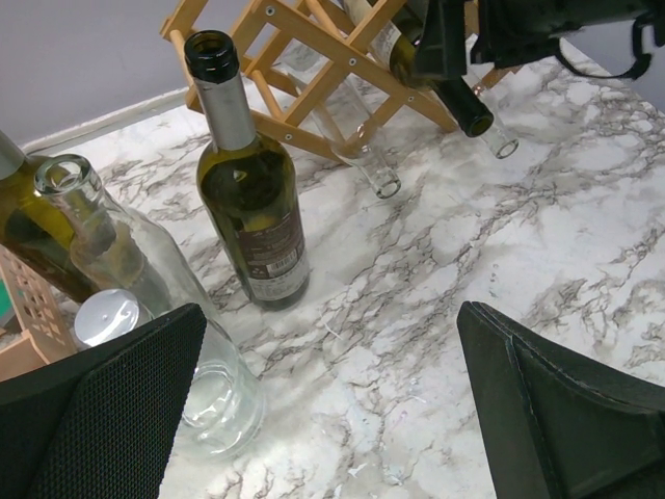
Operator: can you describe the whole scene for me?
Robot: several green and clear glass bottles are on a marble-patterned surface, some standing and some lying in a wooden rack at the back. part of a slatted crate shows at the left edge, and two dark gripper fingers reach in from the bottom. another dark piece of equipment pokes in at the top right.
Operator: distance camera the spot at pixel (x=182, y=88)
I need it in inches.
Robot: 26.3 inches
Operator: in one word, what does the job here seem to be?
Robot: organizing
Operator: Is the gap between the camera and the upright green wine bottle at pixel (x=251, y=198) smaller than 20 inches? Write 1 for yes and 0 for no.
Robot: 1
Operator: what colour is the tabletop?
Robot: white with grey-brown marbling
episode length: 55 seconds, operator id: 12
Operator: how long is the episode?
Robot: 55 seconds
